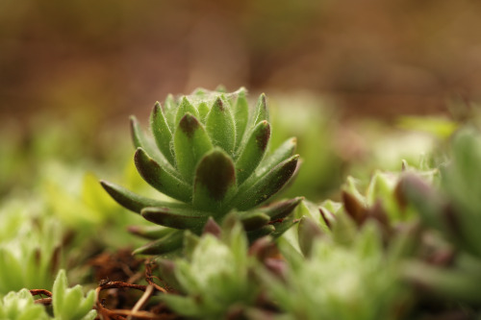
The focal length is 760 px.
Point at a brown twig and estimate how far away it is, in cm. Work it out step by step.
Position in the image: (125, 311)
Edge pixels: (96, 299), (169, 315)
Apparent size = √((169 - 96)² + (315 - 299)²) = 75 px
Actual size ≈ 1.3 cm
Distance = focal length × actual size / apparent size = 760 × 1.3 / 75 = 13.2 cm
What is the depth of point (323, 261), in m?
0.106
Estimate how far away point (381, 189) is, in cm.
12.3
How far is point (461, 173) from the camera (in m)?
0.105
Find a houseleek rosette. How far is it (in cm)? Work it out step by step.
Position in the image: (209, 167)
Edge pixels: (107, 190), (293, 148)
Apparent size = √((293 - 107)² + (190 - 148)²) = 191 px
Actual size ≈ 3.3 cm
Distance = focal length × actual size / apparent size = 760 × 3.3 / 191 = 13.1 cm
